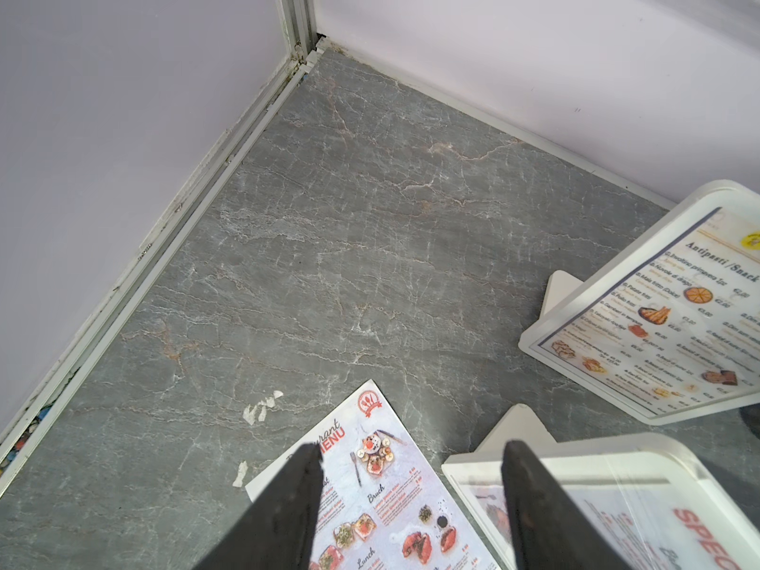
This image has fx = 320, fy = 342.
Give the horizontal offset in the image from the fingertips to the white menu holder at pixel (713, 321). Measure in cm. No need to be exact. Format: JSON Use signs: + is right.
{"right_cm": 23}
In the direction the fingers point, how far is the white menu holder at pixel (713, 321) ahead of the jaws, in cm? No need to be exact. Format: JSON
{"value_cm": 14}
